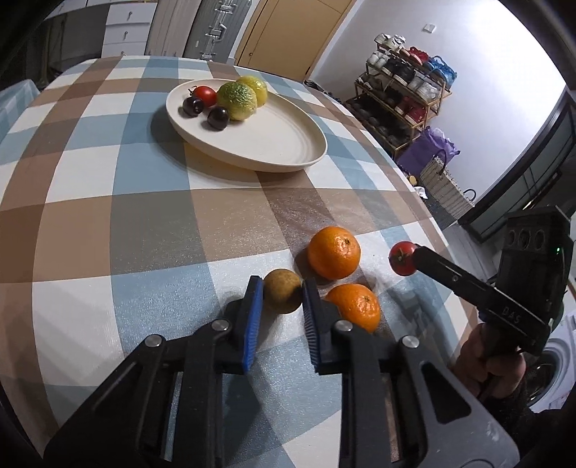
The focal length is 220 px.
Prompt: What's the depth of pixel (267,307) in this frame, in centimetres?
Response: 13.7 cm

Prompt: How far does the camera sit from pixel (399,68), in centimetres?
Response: 111.4 cm

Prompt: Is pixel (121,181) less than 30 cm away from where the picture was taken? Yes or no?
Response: yes

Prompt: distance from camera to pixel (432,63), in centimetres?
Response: 94.0 cm

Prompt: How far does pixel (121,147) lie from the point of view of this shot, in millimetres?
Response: 156 mm

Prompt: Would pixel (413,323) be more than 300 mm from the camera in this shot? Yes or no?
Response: no

